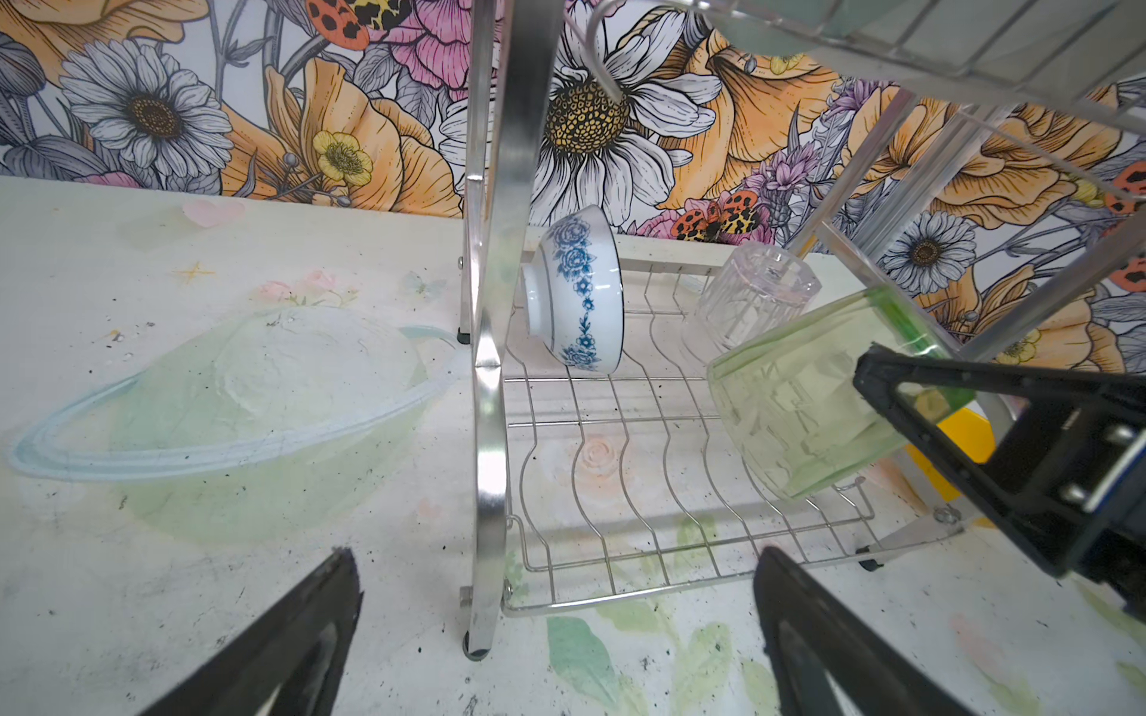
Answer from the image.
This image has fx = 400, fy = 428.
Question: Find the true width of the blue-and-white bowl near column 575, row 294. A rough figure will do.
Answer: 3 inches

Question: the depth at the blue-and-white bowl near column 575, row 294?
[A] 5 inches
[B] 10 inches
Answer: B

